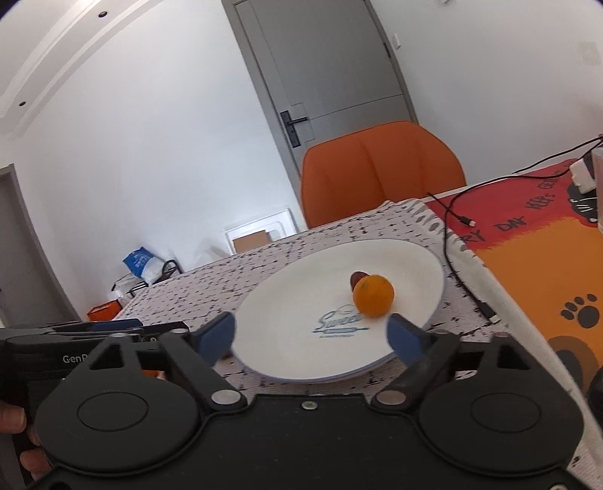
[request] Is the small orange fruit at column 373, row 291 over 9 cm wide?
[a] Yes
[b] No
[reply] [b]
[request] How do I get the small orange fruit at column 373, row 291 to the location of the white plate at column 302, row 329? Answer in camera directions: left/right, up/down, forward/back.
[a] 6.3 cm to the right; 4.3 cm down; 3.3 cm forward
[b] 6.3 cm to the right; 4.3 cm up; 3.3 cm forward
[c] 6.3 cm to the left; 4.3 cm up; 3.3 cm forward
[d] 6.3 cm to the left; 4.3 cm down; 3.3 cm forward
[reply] [d]
